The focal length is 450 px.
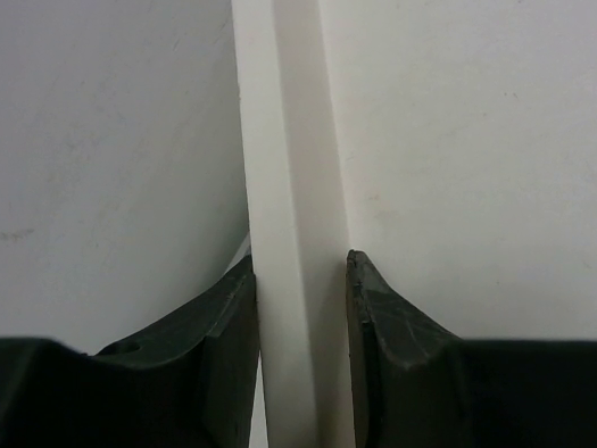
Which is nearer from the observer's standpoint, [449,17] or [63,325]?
[449,17]

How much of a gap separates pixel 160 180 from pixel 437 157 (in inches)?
11.55

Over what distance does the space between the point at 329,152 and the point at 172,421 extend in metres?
0.11

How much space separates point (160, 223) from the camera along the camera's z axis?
1.351 feet

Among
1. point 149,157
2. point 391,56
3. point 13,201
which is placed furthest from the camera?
point 149,157

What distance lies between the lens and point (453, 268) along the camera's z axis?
0.14 metres

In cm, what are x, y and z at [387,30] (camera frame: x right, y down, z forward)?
(3.2, -7.0, 15.6)

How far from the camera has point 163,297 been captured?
18.28 inches

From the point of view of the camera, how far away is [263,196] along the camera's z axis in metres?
0.13

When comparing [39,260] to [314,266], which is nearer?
[314,266]

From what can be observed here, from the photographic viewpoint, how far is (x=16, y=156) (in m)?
0.28

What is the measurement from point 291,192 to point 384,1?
0.08 metres

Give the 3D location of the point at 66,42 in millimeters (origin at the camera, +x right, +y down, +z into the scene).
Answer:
(-139, -109, 266)

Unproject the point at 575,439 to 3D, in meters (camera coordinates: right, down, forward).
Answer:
(0.018, 0.014, 0.029)

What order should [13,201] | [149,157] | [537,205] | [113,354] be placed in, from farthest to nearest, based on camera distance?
[149,157] > [13,201] > [537,205] > [113,354]

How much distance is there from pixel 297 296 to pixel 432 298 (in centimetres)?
4.5

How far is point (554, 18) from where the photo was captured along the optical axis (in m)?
0.13

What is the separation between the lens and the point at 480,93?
13.7 centimetres

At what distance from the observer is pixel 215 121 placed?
0.40 meters

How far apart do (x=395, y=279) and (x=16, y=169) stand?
263 mm

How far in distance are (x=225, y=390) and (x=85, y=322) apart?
356 millimetres

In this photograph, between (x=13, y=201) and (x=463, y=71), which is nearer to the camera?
(x=463, y=71)

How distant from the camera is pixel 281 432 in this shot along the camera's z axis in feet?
0.40
